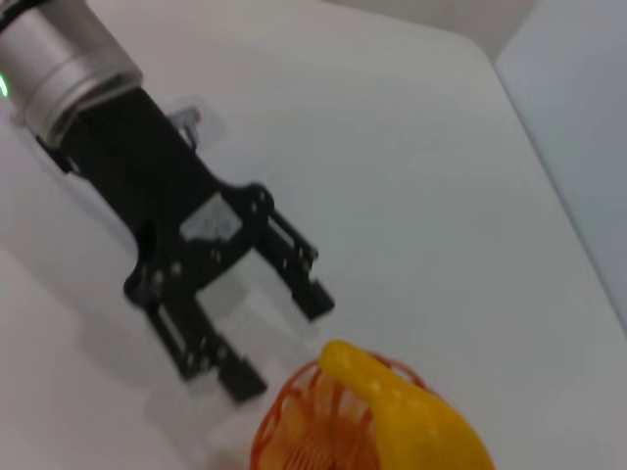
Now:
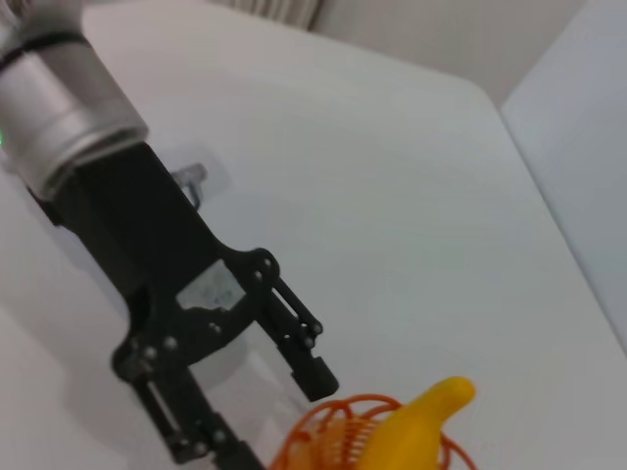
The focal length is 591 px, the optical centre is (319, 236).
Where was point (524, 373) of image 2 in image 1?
[507, 328]
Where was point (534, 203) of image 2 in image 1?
[523, 162]
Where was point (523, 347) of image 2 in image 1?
[506, 303]
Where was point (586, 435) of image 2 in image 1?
[564, 385]
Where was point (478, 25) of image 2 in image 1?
out of view
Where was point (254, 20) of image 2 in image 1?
out of view
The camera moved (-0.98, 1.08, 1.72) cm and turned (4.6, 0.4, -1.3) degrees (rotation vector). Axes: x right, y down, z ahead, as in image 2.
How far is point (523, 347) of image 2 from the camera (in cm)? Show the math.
Match in image 1: (506, 303)
Lens distortion: small
Corrected for the turn = (506, 303) rotated by (-4.6, -0.4, 1.3) degrees = (502, 356)
Parallax in x = 502 − 523 = -21 px
Pixels from centre = 502 − 319 = 183 px
Depth = (focal length × move right − pixels from centre × move ahead) ÷ parallax = (591 × (-0.98) − 183 × 1.72) ÷ (-21) = (-579.18 − 314.76) ÷ (-21) = -893.94 ÷ (-21) = 42.6 cm
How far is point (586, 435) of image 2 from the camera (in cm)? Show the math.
Match in image 1: (564, 385)
Lens distortion: small
Corrected for the turn = (564, 385) rotated by (-4.6, -0.4, 1.3) degrees = (561, 442)
Parallax in x = 561 − 586 = -25 px
Pixels from centre = 561 − 319 = 242 px
Depth = (focal length × move right − pixels from centre × move ahead) ÷ parallax = (591 × (-0.98) − 242 × 1.72) ÷ (-25) = (-579.18 − 416.24) ÷ (-25) = -995.42 ÷ (-25) = 39.8 cm
